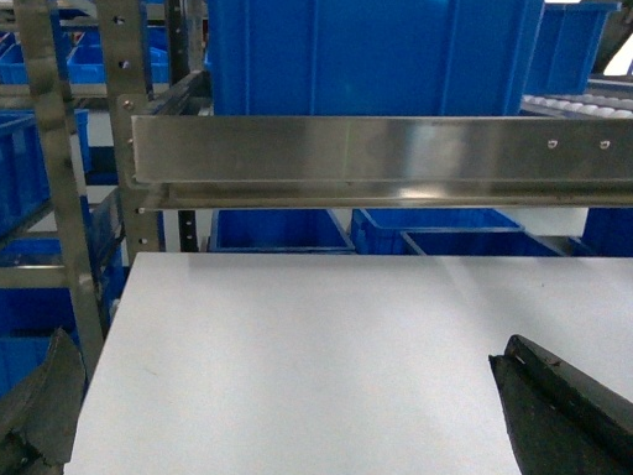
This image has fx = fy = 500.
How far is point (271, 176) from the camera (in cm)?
53.0
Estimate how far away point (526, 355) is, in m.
0.093
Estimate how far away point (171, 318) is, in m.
0.518
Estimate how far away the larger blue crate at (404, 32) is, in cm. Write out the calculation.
True span ≈ 32.5 cm
Edges: (209, 32), (535, 32)
Span in the image = 535 − 209 = 326 px
Distance = focal length × true span / span in the image = 500 × 32.5 / 326 = 49.8 cm
